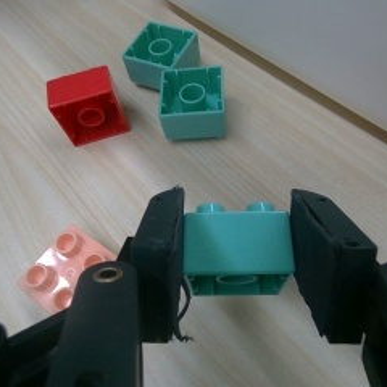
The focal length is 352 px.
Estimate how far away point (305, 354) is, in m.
0.133
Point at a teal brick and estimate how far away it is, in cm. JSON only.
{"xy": [237, 245], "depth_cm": 9.6}
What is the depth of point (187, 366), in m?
0.135
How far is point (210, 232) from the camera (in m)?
0.098
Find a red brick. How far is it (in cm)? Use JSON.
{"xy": [87, 103], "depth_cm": 17.3}
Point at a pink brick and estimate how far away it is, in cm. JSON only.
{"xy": [63, 266], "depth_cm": 13.9}
